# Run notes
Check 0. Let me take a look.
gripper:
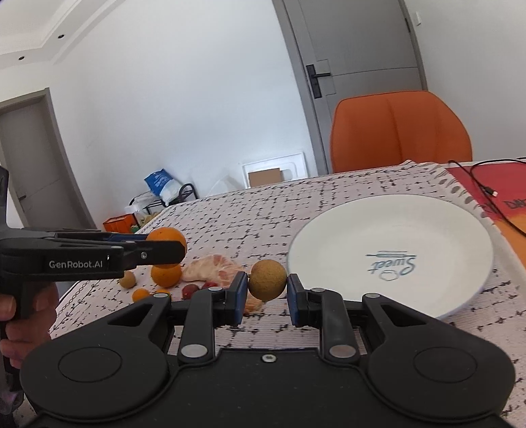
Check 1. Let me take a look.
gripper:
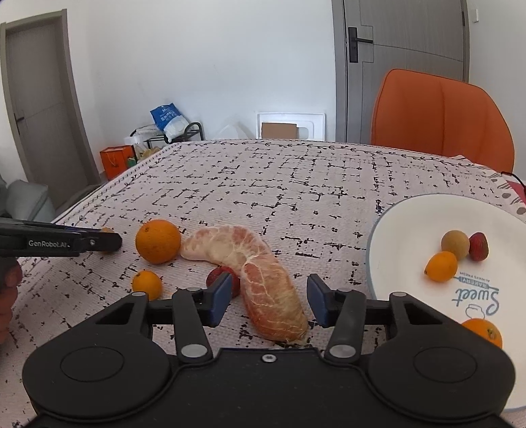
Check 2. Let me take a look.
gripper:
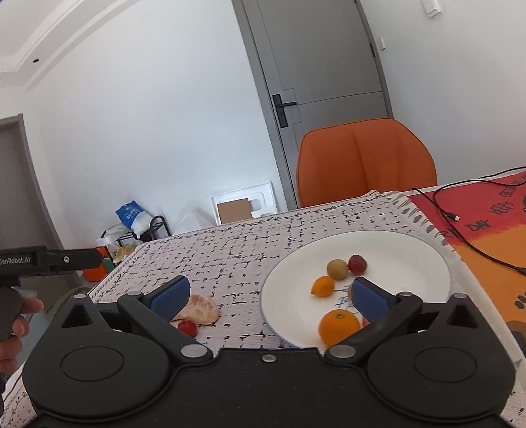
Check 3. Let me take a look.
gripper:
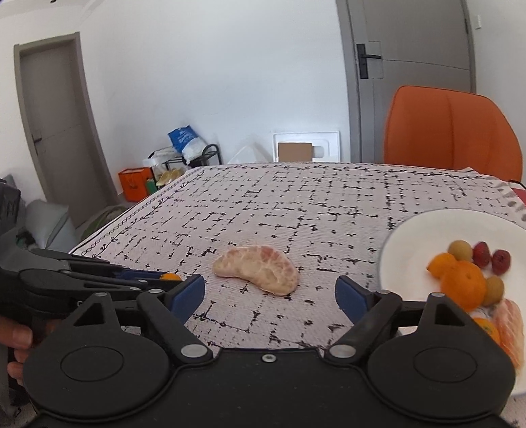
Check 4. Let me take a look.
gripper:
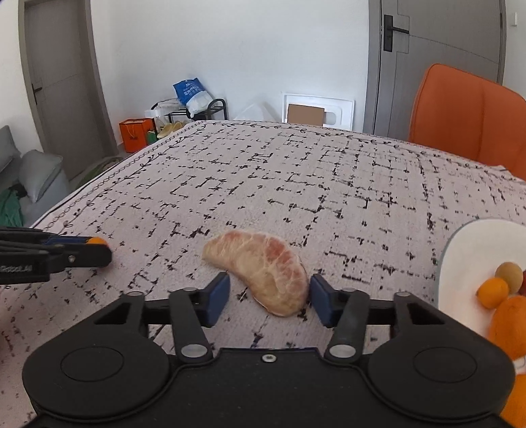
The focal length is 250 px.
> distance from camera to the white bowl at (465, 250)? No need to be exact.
136 mm
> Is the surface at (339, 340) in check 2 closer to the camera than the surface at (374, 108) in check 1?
yes
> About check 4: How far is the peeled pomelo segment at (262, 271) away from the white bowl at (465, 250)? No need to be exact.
146 mm
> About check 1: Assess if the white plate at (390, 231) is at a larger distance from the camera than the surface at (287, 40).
no
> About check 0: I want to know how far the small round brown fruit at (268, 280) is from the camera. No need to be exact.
126 mm
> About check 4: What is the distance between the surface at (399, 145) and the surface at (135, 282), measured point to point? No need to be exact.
395 mm
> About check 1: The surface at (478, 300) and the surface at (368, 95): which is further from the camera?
the surface at (368, 95)
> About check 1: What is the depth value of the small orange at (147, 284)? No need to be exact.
172 mm
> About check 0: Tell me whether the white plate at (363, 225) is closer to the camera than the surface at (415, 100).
yes
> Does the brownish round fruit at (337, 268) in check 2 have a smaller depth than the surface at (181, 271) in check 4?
no
